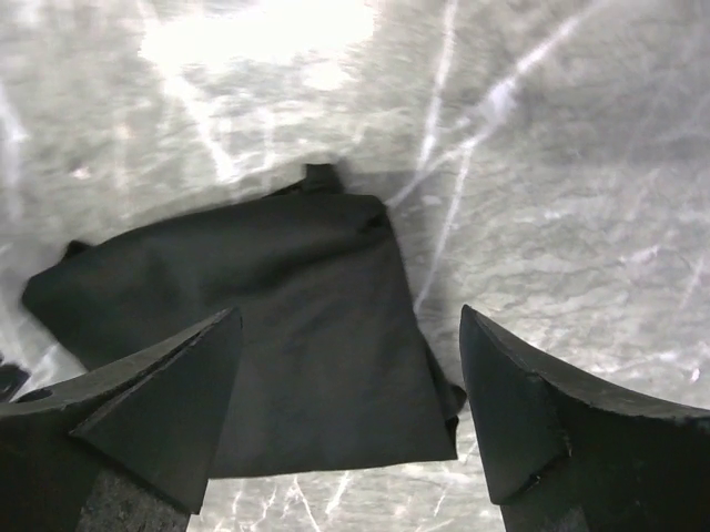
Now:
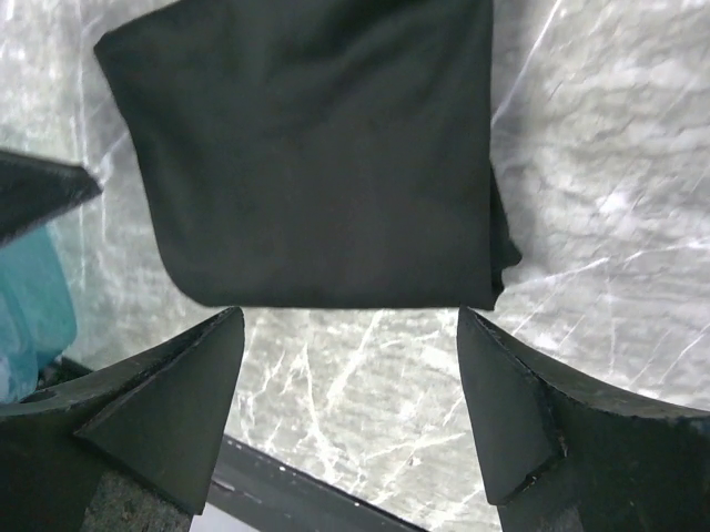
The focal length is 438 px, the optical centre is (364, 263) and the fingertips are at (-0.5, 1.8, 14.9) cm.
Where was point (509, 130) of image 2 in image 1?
[433, 308]
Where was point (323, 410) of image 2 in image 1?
[325, 523]
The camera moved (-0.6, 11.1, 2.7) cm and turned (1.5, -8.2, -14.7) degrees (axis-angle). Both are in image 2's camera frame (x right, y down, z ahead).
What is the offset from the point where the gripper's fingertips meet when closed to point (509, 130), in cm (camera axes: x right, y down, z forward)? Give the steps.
Same point in image 1: (433, 308)
Lens distortion: small
Corrected for the turn = (433, 308) rotated by (-1.5, 8.2, 14.7) degrees = (483, 346)
Parallax in y = 346 - 130 = 216 px
Pixels from centre = 346 - 263 = 83 px
Depth = (focal length * move down - pixels from centre * move ahead) / parallax = (438 * 11.1 - 83 * 2.7) / 216 = (4861.8 - 224.1) / 216 = 4637.7 / 216 = 21.5 cm
Right of the camera = (x - centre x) * depth / focal length = (509 - 364) * 21.5 / 438 = 7.1 cm
Down from the camera = (y - centre y) * depth / focal length = (130 - 263) * 21.5 / 438 = -6.5 cm
From the fingertips = (right, down, depth) - fingertips = (7.1, -6.5, 21.5) - (-0.5, 1.8, 14.9) = (7.6, -8.3, 6.6) cm
Between the fingers? no
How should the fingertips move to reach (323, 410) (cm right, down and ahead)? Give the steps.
Same point in image 1: (325, 523)
Lens distortion: small
Corrected for the turn = (325, 523) rotated by (-1.5, 8.2, 14.7) degrees = (321, 524)
Parallax in y = 524 - 410 = 114 px
Pixels from centre = 524 - 263 = 261 px
Depth = (focal length * move down - pixels from centre * move ahead) / parallax = (438 * 11.1 - 261 * 2.7) / 114 = (4861.8 - 704.7) / 114 = 4157.1 / 114 = 36.5 cm
Right of the camera = (x - centre x) * depth / focal length = (323 - 364) * 36.5 / 438 = -3.4 cm
Down from the camera = (y - centre y) * depth / focal length = (410 - 263) * 36.5 / 438 = 12.2 cm
From the fingertips = (right, down, depth) - fingertips = (-3.4, 12.2, 36.5) - (-0.5, 1.8, 14.9) = (-2.9, 10.4, 21.6) cm
Between the fingers? no
